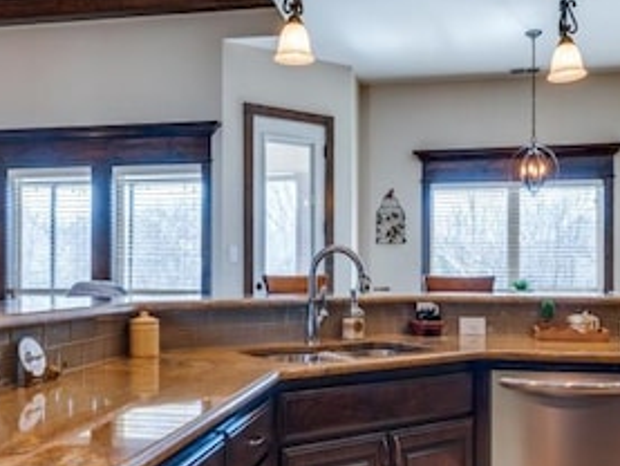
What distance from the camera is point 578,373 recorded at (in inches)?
94.6

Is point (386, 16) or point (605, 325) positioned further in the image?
point (386, 16)

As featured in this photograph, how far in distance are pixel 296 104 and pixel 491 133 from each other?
1.98 metres

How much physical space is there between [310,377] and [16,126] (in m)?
4.81

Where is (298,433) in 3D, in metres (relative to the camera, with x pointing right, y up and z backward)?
(-0.03, -0.60, -2.05)

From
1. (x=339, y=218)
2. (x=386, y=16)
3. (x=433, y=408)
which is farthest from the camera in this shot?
(x=339, y=218)

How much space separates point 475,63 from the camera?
6.04m

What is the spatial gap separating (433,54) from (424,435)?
4.12 metres

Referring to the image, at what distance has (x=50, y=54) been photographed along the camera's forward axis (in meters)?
5.97

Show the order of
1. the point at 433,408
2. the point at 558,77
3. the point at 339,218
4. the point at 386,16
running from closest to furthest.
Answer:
1. the point at 433,408
2. the point at 558,77
3. the point at 386,16
4. the point at 339,218

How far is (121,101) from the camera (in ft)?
19.0

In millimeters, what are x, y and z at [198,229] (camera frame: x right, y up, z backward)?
(-897, 16, -5657)

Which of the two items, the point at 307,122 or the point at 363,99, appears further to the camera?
the point at 363,99

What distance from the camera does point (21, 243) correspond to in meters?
6.07

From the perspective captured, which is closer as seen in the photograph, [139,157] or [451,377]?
[451,377]

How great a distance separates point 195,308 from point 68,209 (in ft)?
12.4

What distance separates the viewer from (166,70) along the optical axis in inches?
224

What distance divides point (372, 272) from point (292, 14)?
4.27 metres

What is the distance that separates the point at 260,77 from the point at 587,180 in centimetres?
309

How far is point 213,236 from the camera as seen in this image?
5.52 metres

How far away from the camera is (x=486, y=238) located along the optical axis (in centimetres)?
653

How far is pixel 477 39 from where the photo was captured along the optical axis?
5.36 meters

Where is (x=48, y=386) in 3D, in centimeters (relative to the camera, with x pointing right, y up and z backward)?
(-67, -40, -178)
